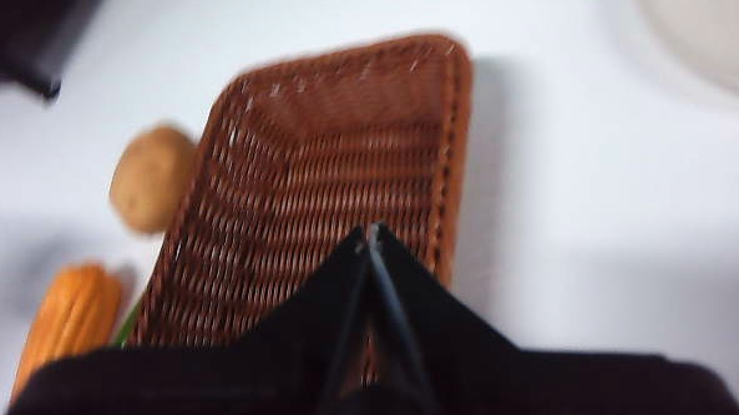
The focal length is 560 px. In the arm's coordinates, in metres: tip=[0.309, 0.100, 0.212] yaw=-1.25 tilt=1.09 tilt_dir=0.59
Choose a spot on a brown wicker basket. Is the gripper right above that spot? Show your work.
Brown wicker basket: at (319, 146)
Where the gripper would land: (544, 403)
Error right in the image: about -0.128 m
Error up in the image: about 0.179 m
Image right, in the arm's axes = (cos(yaw), sin(yaw)) = (cos(-1.25), sin(-1.25)) = (0.315, -0.949)
Image up, in the arm's axes = (-sin(yaw), cos(yaw)) = (0.949, 0.315)
Move = error right * image right + error up * image up = -0.128 * (0.315, -0.949) + 0.179 * (0.949, 0.315) = (0.130, 0.178) m
Target = tip + move = (0.309, 0.100) + (0.130, 0.178) = (0.439, 0.278) m
Distance to move = sqrt(0.130^2 + 0.178^2) = 0.220 m
Lined up (within 0.02 m)? 0.220 >= 0.02, so no
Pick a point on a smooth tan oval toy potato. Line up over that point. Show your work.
Smooth tan oval toy potato: at (156, 163)
Where the gripper would land: (544, 403)
Error right in the image: about -0.247 m
Error up in the image: about 0.175 m
Image right, in the arm's axes = (cos(yaw), sin(yaw)) = (cos(-1.25), sin(-1.25)) = (0.315, -0.949)
Image up, in the arm's axes = (-sin(yaw), cos(yaw)) = (0.949, 0.315)
Move = error right * image right + error up * image up = -0.247 * (0.315, -0.949) + 0.175 * (0.949, 0.315) = (0.088, 0.290) m
Target = tip + move = (0.309, 0.100) + (0.088, 0.290) = (0.397, 0.390) m
Distance to move = sqrt(0.088^2 + 0.290^2) = 0.303 m
Lined up already (within 0.02 m)? 0.303 >= 0.02, so no
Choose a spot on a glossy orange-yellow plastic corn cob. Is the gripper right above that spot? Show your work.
Glossy orange-yellow plastic corn cob: at (74, 323)
Where the gripper would land: (544, 403)
Error right in the image: about -0.300 m
Error up in the image: about 0.067 m
Image right, in the arm's axes = (cos(yaw), sin(yaw)) = (cos(-1.25), sin(-1.25)) = (0.315, -0.949)
Image up, in the arm's axes = (-sin(yaw), cos(yaw)) = (0.949, 0.315)
Move = error right * image right + error up * image up = -0.300 * (0.315, -0.949) + 0.067 * (0.949, 0.315) = (-0.031, 0.306) m
Target = tip + move = (0.309, 0.100) + (-0.031, 0.306) = (0.278, 0.406) m
Distance to move = sqrt((-0.031)^2 + 0.306^2) = 0.308 m
Lined up (within 0.02 m)? 0.308 >= 0.02, so no
